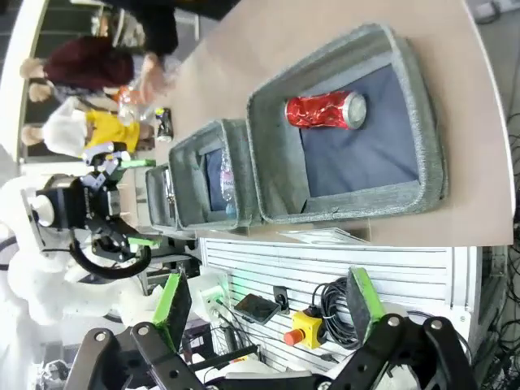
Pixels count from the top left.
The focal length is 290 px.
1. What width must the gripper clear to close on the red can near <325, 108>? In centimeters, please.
4.8
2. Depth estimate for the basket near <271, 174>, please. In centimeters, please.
51.2
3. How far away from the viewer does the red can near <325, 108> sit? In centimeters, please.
40.2
